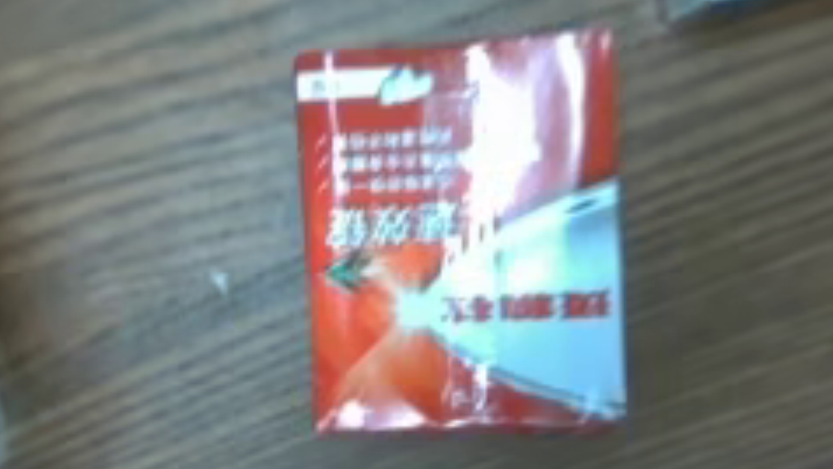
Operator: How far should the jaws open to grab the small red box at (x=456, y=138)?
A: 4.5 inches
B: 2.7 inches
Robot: B
